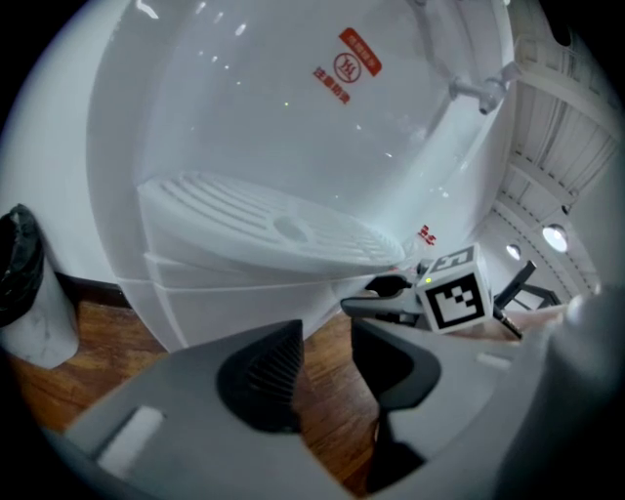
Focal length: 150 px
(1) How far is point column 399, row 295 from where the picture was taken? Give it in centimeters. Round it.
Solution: 17 centimeters
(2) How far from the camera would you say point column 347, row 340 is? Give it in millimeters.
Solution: 519 millimeters
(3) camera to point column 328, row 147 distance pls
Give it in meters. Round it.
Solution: 0.08 meters
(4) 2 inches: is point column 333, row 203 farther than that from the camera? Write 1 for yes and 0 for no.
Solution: 1
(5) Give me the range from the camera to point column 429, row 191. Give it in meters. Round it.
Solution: 0.15 meters
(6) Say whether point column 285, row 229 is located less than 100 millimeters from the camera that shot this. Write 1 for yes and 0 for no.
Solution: 1
